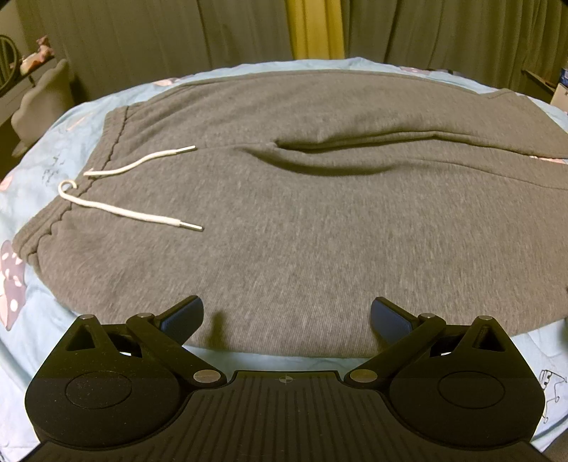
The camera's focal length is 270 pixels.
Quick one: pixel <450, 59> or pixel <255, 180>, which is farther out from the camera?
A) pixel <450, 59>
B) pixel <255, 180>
A
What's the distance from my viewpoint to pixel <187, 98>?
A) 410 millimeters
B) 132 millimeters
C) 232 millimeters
A
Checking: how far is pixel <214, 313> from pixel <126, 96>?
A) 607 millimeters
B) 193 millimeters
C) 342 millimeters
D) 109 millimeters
A
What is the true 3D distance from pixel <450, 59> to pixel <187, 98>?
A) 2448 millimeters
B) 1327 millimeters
B
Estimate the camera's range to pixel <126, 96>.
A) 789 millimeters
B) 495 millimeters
B
